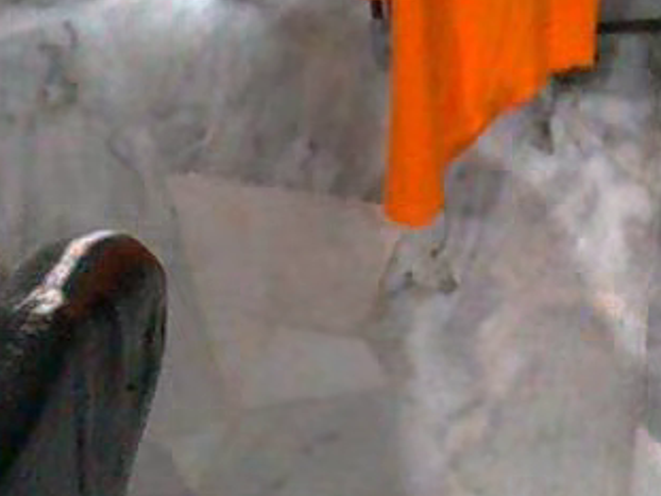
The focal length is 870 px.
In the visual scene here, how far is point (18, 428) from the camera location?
0.066m

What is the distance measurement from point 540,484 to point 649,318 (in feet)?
0.771

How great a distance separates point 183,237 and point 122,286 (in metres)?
0.983

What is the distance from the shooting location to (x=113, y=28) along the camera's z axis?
4.520 feet

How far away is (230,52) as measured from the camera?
4.289ft

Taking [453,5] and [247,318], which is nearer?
[453,5]

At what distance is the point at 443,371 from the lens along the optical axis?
0.902 metres

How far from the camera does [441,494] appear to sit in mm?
815

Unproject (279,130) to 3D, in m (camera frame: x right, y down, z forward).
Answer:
(-0.069, -0.161, 1.181)

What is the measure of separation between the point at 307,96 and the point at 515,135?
0.301 metres

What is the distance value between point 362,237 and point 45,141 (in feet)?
1.577

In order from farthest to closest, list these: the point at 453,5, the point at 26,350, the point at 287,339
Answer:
the point at 287,339, the point at 453,5, the point at 26,350

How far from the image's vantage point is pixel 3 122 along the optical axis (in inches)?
48.68

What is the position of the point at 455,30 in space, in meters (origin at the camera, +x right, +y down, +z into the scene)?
(0.115, -0.198, 0.775)

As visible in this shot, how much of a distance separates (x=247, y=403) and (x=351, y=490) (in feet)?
0.480

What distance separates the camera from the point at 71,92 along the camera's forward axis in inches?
50.22

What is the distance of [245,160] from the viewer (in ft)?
3.765

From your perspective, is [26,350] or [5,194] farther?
[5,194]

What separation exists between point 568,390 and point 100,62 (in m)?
0.855

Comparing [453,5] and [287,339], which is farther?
[287,339]

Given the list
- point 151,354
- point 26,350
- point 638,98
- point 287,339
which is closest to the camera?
point 26,350

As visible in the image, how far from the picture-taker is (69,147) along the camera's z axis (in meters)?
1.190

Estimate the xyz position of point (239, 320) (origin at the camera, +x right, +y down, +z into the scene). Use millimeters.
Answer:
(-101, 80, 970)
